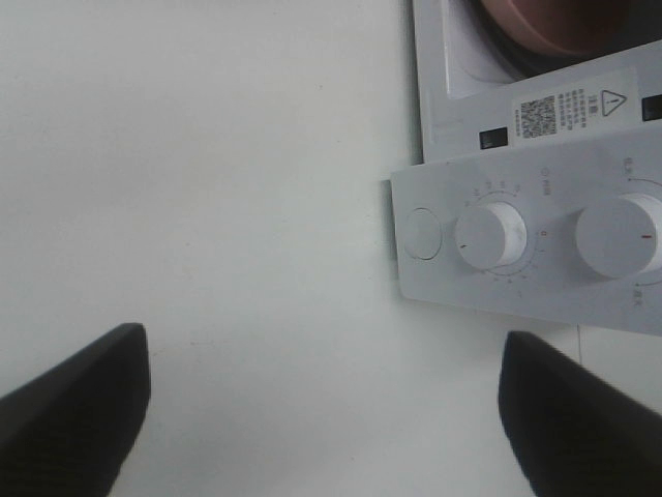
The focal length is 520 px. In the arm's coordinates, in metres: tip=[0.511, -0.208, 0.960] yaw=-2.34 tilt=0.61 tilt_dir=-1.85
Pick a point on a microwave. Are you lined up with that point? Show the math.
Microwave: pixel (528, 216)
Going straight down, the gripper lands at: (139, 269)
Offset right in the picture ≈ 0.177 m
Offset up in the picture ≈ 0.032 m
Picture right, in the arm's axes = (cos(yaw), sin(yaw)) = (cos(-2.34), sin(-2.34)) = (-0.696, -0.718)
Picture up, in the arm's axes = (-sin(yaw), cos(yaw)) = (0.718, -0.696)
Move = offset right × picture right + offset up × picture up = 0.177 × (-0.696, -0.718) + 0.032 × (0.718, -0.696) = (-0.100, -0.149) m
Target = tip + move = (0.511, -0.208) + (-0.100, -0.149) = (0.411, -0.357) m
Distance to move = √((-0.100)² + (-0.149)²) = 0.179 m
Lined up (within 0.02 m)? 0.179 ≥ 0.02, so no
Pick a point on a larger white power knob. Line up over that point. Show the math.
Larger white power knob: pixel (617, 235)
Going straight down, the gripper lands at: (139, 269)
Offset right in the picture ≈ 0.164 m
Offset up in the picture ≈ 0.028 m
Picture right, in the arm's axes = (cos(yaw), sin(yaw)) = (cos(-2.34), sin(-2.34)) = (-0.696, -0.718)
Picture up, in the arm's axes = (-sin(yaw), cos(yaw)) = (0.718, -0.696)
Move = offset right × picture right + offset up × picture up = 0.164 × (-0.696, -0.718) + 0.028 × (0.718, -0.696) = (-0.094, -0.137) m
Target = tip + move = (0.511, -0.208) + (-0.094, -0.137) = (0.417, -0.345) m
Distance to move = √((-0.094)² + (-0.137)²) = 0.166 m
Lined up already (within 0.02 m)? 0.166 ≥ 0.02, so no
